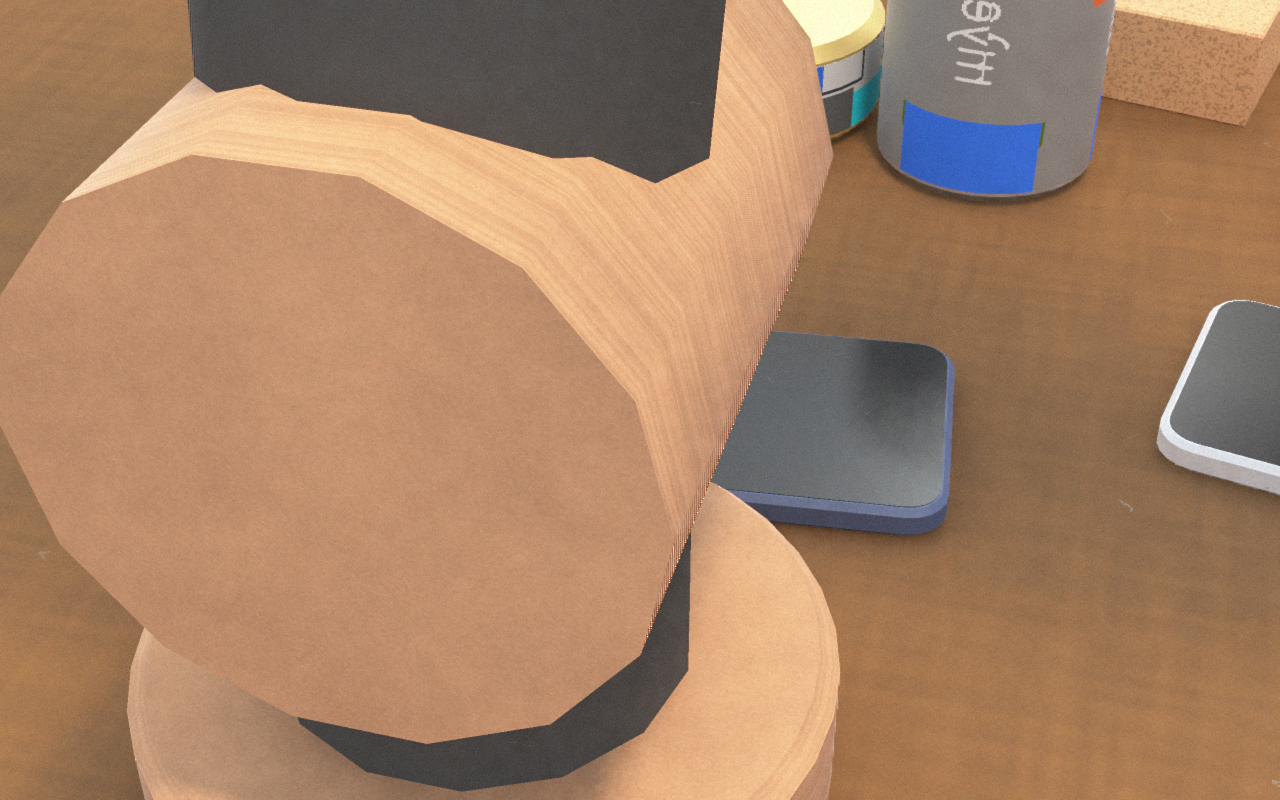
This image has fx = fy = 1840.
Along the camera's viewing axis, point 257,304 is 0.24 m out.
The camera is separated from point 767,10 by 0.31 m.
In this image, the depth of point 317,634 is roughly 0.28 m.
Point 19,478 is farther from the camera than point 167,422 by 0.18 m.
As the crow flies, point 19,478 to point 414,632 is 0.21 m.
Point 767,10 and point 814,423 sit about 0.15 m from each other.
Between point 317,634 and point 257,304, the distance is 0.06 m.
